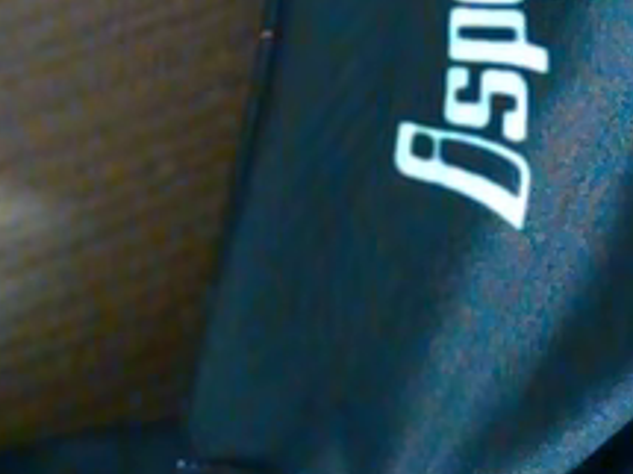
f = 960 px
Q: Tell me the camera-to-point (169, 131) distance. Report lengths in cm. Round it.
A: Roughly 14 centimeters from the viewpoint.
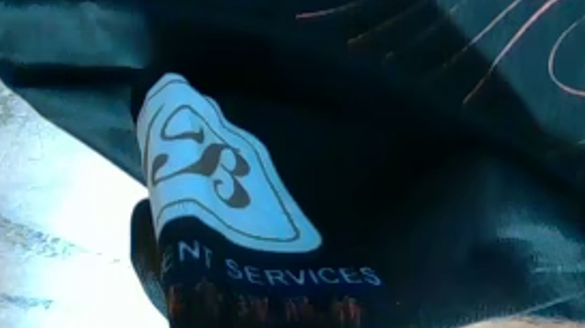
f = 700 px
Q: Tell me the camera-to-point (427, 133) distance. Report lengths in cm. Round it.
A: Roughly 21 centimeters from the viewpoint.
